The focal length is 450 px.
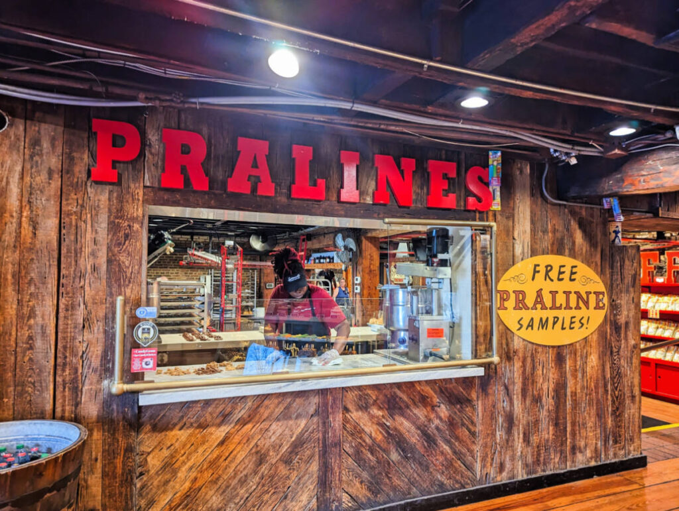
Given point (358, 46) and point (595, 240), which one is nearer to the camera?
point (358, 46)

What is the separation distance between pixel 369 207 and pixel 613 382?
8.96 feet

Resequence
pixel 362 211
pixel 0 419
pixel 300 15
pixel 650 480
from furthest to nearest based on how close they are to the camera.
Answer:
pixel 650 480 > pixel 362 211 > pixel 0 419 > pixel 300 15

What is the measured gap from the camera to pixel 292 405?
2.95 metres

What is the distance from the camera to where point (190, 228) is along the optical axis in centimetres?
1054

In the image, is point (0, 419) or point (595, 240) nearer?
point (0, 419)

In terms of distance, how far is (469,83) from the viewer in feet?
7.19

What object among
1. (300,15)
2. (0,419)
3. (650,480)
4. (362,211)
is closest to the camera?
(300,15)

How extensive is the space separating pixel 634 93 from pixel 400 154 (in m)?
1.45

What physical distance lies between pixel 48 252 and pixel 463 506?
128 inches

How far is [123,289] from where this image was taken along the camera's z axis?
257cm

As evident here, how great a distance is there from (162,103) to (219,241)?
1068cm

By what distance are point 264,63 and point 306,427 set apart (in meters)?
2.22

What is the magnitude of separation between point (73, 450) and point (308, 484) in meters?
1.52

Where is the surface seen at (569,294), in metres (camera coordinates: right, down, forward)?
(1.93, 0.33, 3.78)

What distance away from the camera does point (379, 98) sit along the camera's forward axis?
8.26 feet

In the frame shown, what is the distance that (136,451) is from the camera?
8.43 feet

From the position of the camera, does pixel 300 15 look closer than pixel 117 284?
Yes

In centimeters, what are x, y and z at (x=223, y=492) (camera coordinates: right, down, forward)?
(-71, 145, 276)

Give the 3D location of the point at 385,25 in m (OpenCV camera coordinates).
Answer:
(0.20, -0.99, 1.95)

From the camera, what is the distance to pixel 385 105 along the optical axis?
2.59m

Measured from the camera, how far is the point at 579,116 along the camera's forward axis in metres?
3.07

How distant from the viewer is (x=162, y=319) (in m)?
2.70
